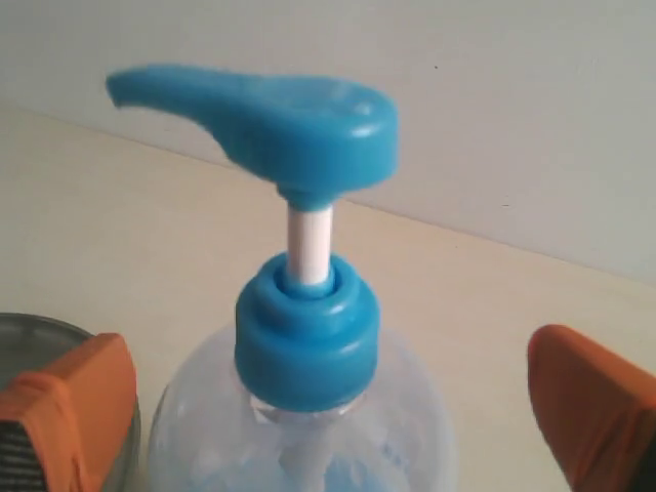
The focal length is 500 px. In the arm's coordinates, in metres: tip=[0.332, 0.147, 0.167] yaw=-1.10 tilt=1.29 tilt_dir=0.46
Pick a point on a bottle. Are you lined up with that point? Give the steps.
Bottle: at (301, 399)
Where the gripper would land if lowered straight down: (333, 368)
Gap right in the picture ≈ -0.008 m
Gap up in the picture ≈ -0.008 m
Picture right, in the arm's axes = (cos(yaw), sin(yaw)) = (cos(-1.10), sin(-1.10)) = (0.454, -0.891)
Picture up, in the arm's axes = (-sin(yaw), cos(yaw)) = (0.891, 0.454)
Move = gap right × picture right + gap up × picture up = -0.008 × (0.454, -0.891) + (-0.008) × (0.891, 0.454) = (-0.011, 0.003) m
Target = tip + move = (0.332, 0.147) + (-0.011, 0.003) = (0.321, 0.150) m
Distance to move = √((-0.011)² + 0.003²) = 0.011 m
Lined up (within 0.02 m)? 0.011 < 0.02, so yes
